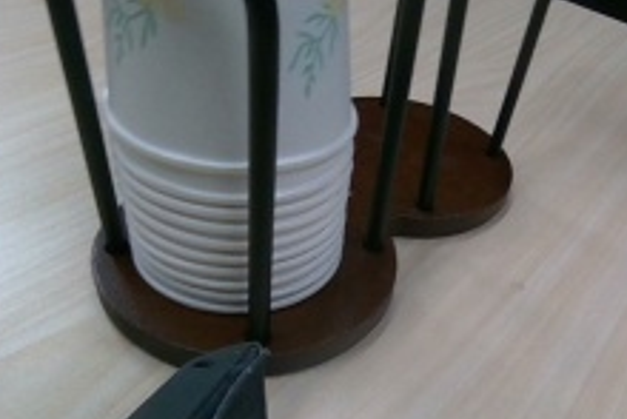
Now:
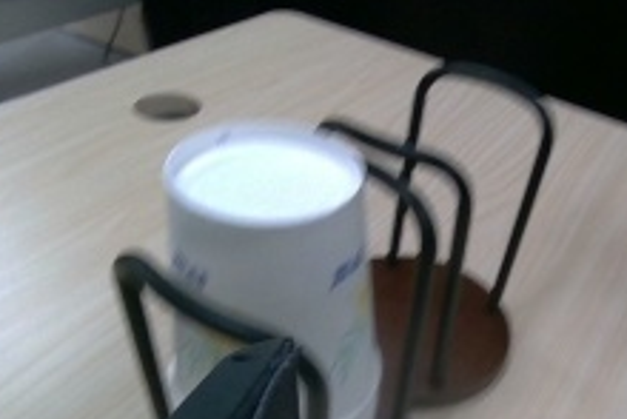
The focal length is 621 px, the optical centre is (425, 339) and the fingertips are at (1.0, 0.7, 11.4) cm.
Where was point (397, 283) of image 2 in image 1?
[386, 119]
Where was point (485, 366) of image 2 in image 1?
[482, 200]
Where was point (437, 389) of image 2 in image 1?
[425, 211]
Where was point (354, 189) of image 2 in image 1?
out of view
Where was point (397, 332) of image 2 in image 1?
[372, 155]
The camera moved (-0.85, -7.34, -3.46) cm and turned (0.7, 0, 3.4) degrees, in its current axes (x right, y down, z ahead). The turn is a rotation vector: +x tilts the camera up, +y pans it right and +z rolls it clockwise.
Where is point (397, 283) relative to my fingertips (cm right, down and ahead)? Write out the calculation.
Same point in image 1: (386, 119)
Lens distortion: small
With the camera's turn undone = (386, 119) rotated by (-0.7, 0, -3.4) degrees = (373, 130)
Disparity in y = 130 - 283 = -153 px
Pixels from centre = 130 - 339 = -209 px
Depth = (focal length · move down - pixels from centre · move ahead) / disparity = (621 · (-7.34) - (-209) · (-3.46)) / (-153) = (-4558.14 - 723.14) / (-153) = -5281.28 / (-153) = 34.5 cm
Right of the camera = (x - centre x) · depth / focal length = (397 - 425) · 34.5 / 621 = -1.6 cm
Down from the camera = (y - centre y) · depth / focal length = (283 - 339) · 34.5 / 621 = -3.1 cm
Offset = (right, down, depth) - fingertips = (-1.6, -3.1, 34.5) - (1.0, 0.7, 11.4) = (-2.6, -3.8, 23.1) cm
Between the fingers? no
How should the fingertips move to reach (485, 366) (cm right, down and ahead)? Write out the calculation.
Same point in image 1: (482, 200)
Lens distortion: small
With the camera's turn undone = (482, 200) rotated by (-0.7, 0, -3.4) degrees = (474, 205)
Disparity in y = 205 - 366 = -161 px
Pixels from centre = 205 - 339 = -134 px
Depth = (focal length · move down - pixels from centre · move ahead) / disparity = (621 · (-7.34) - (-134) · (-3.46)) / (-161) = (-4558.14 - 463.64) / (-161) = -5021.78 / (-161) = 31.2 cm
Right of the camera = (x - centre x) · depth / focal length = (485 - 425) · 31.2 / 621 = 3.0 cm
Down from the camera = (y - centre y) · depth / focal length = (366 - 339) · 31.2 / 621 = 1.4 cm
Offset = (right, down, depth) - fingertips = (3.0, 1.4, 31.2) - (1.0, 0.7, 11.4) = (2.0, 0.7, 19.8) cm
Between the fingers? no
